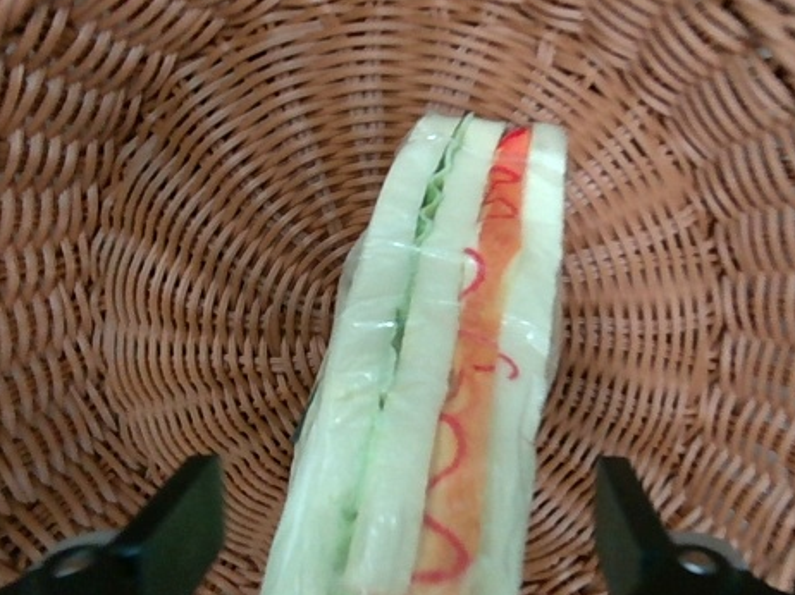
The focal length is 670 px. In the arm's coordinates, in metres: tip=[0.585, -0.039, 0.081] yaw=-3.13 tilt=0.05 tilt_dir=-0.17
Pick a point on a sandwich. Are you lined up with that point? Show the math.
Sandwich: at (434, 422)
Where the gripper would land: (414, 470)
Gap right in the picture: about 0.007 m
Gap up in the picture: about 0.022 m
Picture right, in the arm's axes = (cos(yaw), sin(yaw)) = (cos(-3.13), sin(-3.13)) = (-1.000, -0.012)
Picture up, in the arm's axes = (-sin(yaw), cos(yaw)) = (0.012, -1.000)
Move = gap right * picture right + gap up * picture up = 0.007 * (-1.000, -0.012) + 0.022 * (0.012, -1.000) = (-0.007, -0.022) m
New position = tip + move = (0.585, -0.039) + (-0.007, -0.022) = (0.578, -0.061) m
Distance to move = sqrt((-0.007)^2 + (-0.022)^2) = 0.023 m
Lined up (within 0.02 m)? 0.023 >= 0.02, so no
